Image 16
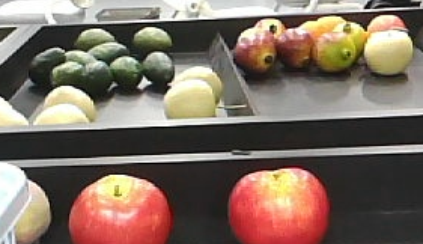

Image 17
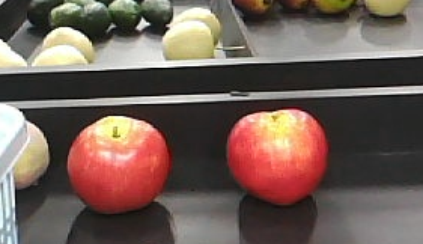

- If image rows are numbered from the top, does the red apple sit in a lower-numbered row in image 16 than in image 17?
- No.
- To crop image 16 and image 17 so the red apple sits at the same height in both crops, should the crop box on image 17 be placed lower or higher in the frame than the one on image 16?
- Higher.
